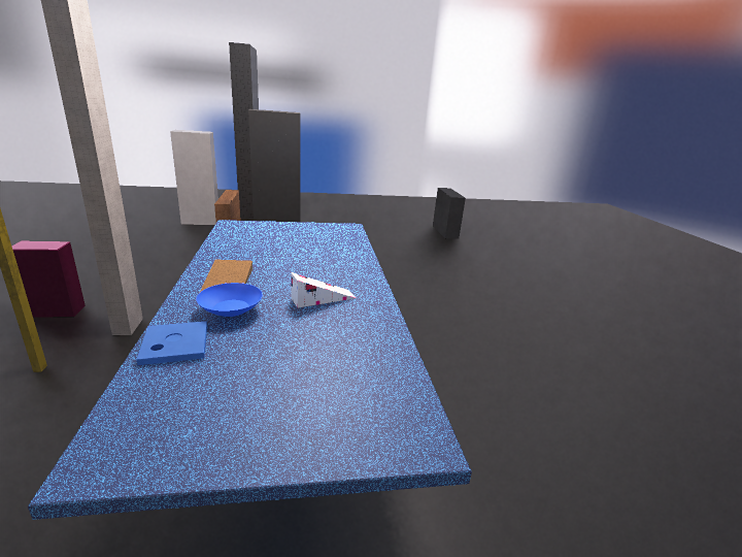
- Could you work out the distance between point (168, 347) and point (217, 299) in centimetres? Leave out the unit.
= 23.5
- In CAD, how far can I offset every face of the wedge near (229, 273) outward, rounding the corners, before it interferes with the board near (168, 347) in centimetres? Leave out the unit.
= 17.4
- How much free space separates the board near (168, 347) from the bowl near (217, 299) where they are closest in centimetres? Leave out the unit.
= 2.4
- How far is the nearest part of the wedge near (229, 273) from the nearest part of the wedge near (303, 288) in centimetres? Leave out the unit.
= 14.1
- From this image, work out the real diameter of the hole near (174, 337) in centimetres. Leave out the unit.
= 3.5
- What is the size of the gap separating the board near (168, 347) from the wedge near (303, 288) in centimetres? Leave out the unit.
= 23.1
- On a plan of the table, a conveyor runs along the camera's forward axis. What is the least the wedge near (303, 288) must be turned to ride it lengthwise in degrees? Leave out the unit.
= 61
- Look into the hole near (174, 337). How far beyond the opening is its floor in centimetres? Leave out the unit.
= 0.3
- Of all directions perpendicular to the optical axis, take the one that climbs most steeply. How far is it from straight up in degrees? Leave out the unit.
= 24
